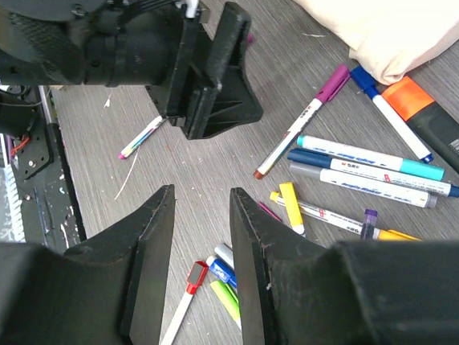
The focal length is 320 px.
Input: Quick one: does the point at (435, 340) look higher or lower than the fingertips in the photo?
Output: In the photo, the point at (435, 340) appears lower than the fingertips.
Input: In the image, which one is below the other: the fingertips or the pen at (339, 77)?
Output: The fingertips appear below the pen at (339, 77) in the image.
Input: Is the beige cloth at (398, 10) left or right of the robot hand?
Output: right
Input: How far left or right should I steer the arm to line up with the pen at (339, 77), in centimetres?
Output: Something like 13.3 centimetres right.
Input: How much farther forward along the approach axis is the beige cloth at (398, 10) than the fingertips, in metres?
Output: 0.175 metres or so.
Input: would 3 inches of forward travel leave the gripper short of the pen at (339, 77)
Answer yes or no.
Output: yes
